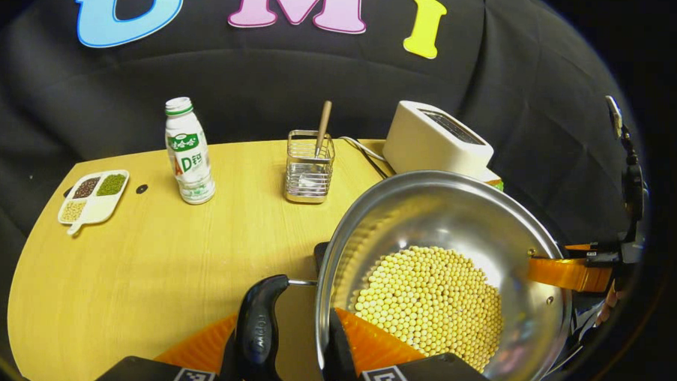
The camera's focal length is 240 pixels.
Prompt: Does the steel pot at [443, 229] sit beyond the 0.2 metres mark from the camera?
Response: Yep.

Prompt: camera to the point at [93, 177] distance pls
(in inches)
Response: 12.9 inches.

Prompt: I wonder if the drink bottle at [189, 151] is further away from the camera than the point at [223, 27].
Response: Nope.

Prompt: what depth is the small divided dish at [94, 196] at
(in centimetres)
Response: 29.3 centimetres.

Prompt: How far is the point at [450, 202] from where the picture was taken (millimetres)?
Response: 241 millimetres.

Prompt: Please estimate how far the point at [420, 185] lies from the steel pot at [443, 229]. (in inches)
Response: 3.0 inches.

